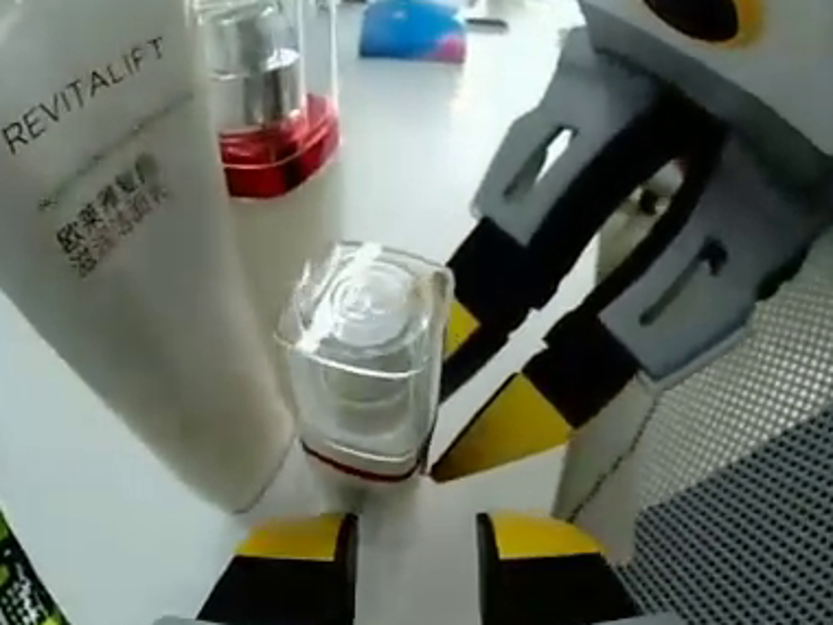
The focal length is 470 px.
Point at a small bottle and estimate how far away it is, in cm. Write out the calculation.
Location: (362, 325)
Edge pixels: (289, 354), (439, 372)
Size in pixels = sqrt((439 - 289)**2 + (372 - 354)**2) = 151 px
Physical size ~ 2.8 cm
Distance = focal length * physical size / size in pixels = 470 * 2.8 / 151 = 8.7 cm
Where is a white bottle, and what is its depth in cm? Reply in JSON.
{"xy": [64, 40], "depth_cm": 4.1}
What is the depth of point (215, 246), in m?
0.084
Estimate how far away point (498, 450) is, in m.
0.114
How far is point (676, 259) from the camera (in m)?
0.091
